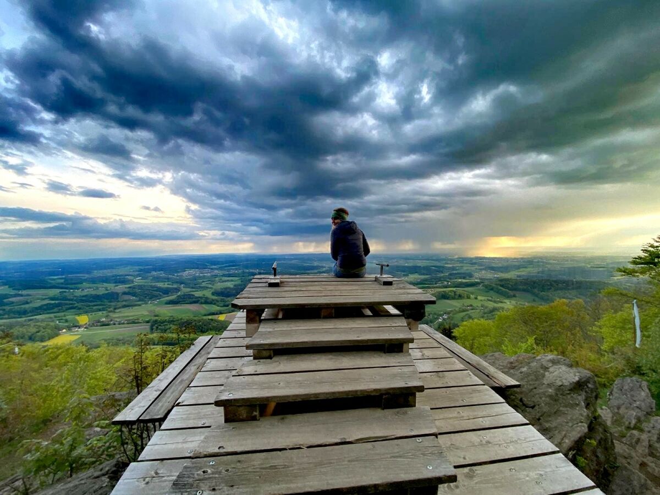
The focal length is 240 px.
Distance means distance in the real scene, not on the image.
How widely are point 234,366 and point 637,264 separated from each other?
20188 millimetres

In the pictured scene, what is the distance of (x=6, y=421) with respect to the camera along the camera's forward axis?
25.7 ft

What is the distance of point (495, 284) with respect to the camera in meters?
55.5

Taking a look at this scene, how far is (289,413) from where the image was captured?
2.58 metres

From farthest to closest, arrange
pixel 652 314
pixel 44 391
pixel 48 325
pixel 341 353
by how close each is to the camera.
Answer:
pixel 48 325 → pixel 652 314 → pixel 44 391 → pixel 341 353

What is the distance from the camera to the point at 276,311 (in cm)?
365

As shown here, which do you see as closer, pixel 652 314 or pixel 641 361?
pixel 641 361

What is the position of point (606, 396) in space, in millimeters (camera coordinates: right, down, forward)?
(9769, 5248, 8305)

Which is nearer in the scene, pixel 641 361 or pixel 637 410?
pixel 637 410

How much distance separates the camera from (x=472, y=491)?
1.75m

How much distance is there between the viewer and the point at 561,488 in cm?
180

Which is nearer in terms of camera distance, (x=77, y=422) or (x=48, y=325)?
(x=77, y=422)

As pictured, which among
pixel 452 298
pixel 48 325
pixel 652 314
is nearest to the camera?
pixel 652 314

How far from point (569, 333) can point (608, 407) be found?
21461 mm

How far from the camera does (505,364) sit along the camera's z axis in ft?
17.3

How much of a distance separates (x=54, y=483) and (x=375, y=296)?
16.5 ft

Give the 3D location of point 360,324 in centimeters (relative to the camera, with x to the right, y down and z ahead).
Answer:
(40, 102, 311)

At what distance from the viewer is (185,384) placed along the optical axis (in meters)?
3.33

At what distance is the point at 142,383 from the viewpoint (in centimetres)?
524

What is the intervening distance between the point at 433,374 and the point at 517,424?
1.05 meters

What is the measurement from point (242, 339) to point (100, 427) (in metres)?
2.28

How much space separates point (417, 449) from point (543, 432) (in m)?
2.90

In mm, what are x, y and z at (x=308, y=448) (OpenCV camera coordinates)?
(-159, 1475, 1728)
